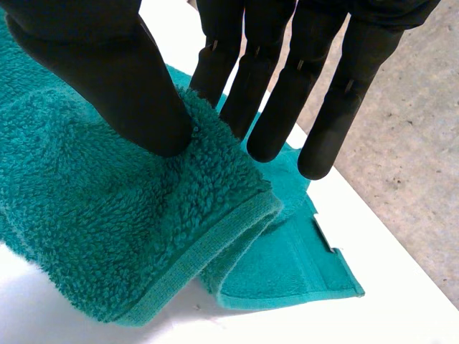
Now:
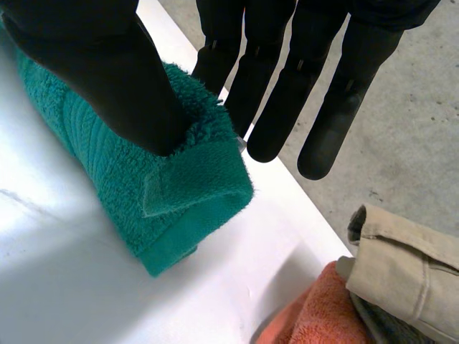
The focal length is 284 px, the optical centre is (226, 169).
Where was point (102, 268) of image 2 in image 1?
out of view
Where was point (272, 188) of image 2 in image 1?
[385, 259]
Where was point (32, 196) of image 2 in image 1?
[231, 319]
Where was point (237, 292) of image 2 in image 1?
out of view
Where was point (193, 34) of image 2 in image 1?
hidden
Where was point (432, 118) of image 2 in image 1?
out of view
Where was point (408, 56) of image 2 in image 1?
out of view
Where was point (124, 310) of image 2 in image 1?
out of view
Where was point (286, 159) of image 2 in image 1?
[386, 218]
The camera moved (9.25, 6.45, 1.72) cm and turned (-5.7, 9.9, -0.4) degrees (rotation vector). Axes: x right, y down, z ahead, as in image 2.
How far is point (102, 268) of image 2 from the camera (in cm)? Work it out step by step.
Match in image 1: out of view, so can't triangulate
Depth by eye ≈ 17.9 cm
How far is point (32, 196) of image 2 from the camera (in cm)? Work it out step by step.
Match in image 1: (231, 319)
Lens distortion: small
With the camera's turn undone = (231, 319) rotated by (5.7, -9.9, 0.4) degrees = (182, 286)
Shift in x = 182 - 32 = 150 px
Pixels from centre = 182 - 226 = -44 px
Depth = (focal length * move right - pixels from centre * move ahead) / shift = (284 * 9.25 - (-44) * 1.72) / 150 = (2627 - (-75.68)) / 150 = 2702.68 / 150 = 18.0 cm
